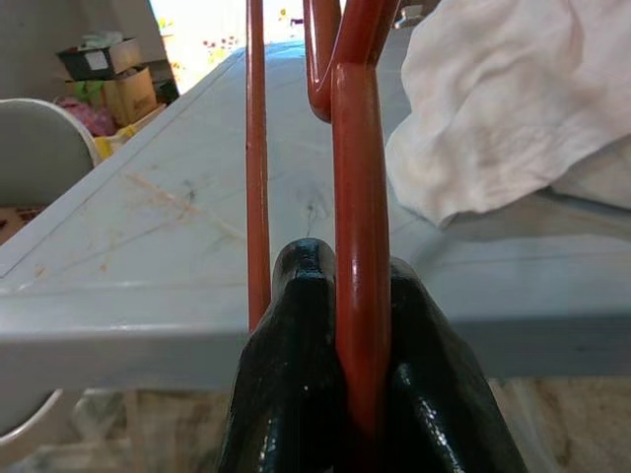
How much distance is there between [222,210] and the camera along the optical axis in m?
0.24

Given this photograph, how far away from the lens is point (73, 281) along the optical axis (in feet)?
0.67

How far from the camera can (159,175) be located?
0.987ft

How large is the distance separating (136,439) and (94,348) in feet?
3.01

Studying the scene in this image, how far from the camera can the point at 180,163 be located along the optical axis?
0.32 meters

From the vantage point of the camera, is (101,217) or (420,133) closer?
(420,133)

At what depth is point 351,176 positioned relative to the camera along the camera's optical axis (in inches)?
2.43

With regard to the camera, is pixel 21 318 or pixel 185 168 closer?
pixel 21 318

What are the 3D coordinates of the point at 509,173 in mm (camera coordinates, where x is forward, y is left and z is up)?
(174, -82, 27)

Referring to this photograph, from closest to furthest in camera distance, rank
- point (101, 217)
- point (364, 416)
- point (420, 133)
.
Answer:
point (364, 416)
point (420, 133)
point (101, 217)

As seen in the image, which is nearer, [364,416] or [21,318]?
[364,416]

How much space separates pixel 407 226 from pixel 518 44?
0.10 meters

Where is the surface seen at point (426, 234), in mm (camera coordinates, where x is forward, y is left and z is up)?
(192, -51, 1)

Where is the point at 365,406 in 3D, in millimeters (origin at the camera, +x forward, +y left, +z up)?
(58, -6, -25)

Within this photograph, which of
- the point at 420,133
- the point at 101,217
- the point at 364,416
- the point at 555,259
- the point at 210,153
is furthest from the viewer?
the point at 210,153

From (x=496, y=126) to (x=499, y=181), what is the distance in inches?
1.05

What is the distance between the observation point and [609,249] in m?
0.17

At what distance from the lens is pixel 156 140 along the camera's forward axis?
37.7cm

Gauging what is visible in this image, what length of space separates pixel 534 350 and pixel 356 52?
0.457 feet

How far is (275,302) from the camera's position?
0.234 ft

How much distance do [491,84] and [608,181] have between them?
69 mm

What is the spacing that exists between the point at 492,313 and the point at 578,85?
0.330 feet

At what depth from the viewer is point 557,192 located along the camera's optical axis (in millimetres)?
199
